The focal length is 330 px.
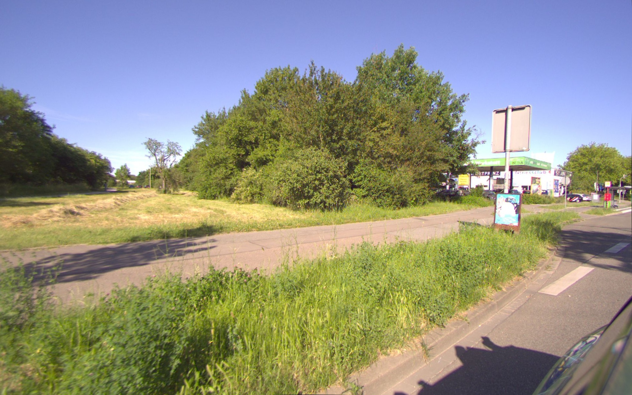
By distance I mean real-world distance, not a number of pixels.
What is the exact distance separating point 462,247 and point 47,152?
45500 mm

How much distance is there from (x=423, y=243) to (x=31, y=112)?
45.2 m

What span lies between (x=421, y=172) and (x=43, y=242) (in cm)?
2090

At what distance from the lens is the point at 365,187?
17.5 meters

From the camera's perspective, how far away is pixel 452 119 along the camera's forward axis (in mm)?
24679

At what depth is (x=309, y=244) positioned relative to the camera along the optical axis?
25.9 feet

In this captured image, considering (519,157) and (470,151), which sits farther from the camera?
(519,157)

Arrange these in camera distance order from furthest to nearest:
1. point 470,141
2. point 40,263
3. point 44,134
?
point 44,134 > point 470,141 > point 40,263

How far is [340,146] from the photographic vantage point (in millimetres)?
18405

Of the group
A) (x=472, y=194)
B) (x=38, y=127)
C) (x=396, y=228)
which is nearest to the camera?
(x=396, y=228)

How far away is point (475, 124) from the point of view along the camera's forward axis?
2533cm

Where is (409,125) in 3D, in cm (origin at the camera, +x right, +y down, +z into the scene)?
(685, -457, 2289)

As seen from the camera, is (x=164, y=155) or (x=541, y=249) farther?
(x=164, y=155)

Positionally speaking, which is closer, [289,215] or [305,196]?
[289,215]

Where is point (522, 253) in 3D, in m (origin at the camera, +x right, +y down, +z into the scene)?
(4.28, 1.16, 6.64)

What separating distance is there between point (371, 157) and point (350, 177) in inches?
67.3

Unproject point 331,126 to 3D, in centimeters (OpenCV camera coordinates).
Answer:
(105, -338, 1699)

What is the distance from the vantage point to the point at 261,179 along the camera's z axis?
2138 cm

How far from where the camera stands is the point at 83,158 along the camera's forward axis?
157ft

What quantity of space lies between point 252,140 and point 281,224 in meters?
13.8

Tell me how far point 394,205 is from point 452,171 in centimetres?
1334

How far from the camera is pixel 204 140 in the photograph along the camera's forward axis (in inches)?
1412

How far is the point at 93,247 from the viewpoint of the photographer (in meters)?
6.48
